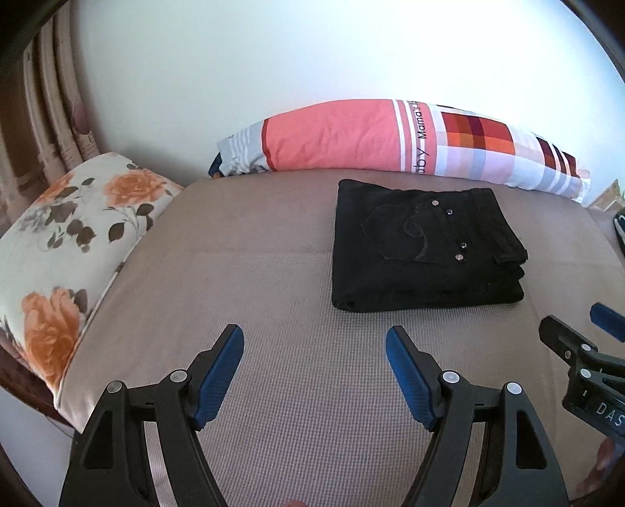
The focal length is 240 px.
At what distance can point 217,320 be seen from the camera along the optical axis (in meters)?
0.27

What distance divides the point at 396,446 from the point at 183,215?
1.775 feet

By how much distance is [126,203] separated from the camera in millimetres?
423

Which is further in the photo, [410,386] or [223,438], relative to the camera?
[223,438]

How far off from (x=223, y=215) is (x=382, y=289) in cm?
33.0

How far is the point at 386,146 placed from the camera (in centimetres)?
41.8

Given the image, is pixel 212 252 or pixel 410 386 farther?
pixel 212 252

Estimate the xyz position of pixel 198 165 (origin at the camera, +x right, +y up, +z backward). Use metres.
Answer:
(-0.359, 0.302, -0.636)

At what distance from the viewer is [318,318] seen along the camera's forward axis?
259 mm

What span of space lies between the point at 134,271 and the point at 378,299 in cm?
42.5

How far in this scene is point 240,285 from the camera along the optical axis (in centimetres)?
30.5

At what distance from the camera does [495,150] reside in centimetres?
34.5

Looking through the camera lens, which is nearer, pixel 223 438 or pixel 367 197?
pixel 223 438

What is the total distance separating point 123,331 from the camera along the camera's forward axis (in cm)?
26.9

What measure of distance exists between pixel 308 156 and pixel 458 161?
0.32m

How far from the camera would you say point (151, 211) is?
1.519 feet

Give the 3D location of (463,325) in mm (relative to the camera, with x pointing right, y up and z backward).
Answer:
(167, -70, -224)
